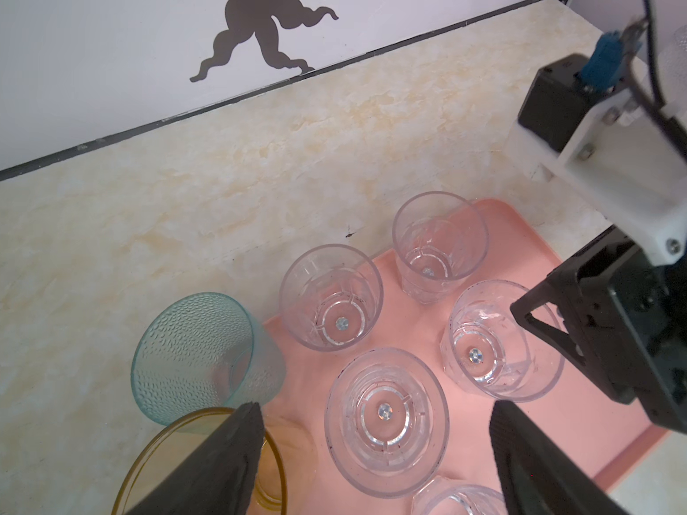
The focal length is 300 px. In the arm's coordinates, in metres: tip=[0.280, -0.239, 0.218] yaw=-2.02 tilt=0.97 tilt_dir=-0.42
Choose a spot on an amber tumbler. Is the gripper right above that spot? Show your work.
Amber tumbler: pixel (164, 453)
Spot straight below the gripper: (377, 424)
Offset right in the picture ≈ -0.112 m
Offset up in the picture ≈ -0.013 m
Picture right, in the arm's axes = (cos(yaw), sin(yaw)) = (cos(-2.02), sin(-2.02)) = (-0.434, -0.901)
Picture up, in the arm's axes = (-sin(yaw), cos(yaw)) = (0.901, -0.434)
Move = offset right · picture right + offset up · picture up = -0.112 · (-0.434, -0.901) + (-0.013) · (0.901, -0.434) = (0.037, 0.107) m
New position = tip + move = (0.280, -0.239) + (0.037, 0.107) = (0.317, -0.132) m
Length of the move = √(0.037² + 0.107²) = 0.113 m
Lined up (within 0.02 m)? 0.113 ≥ 0.02, so no
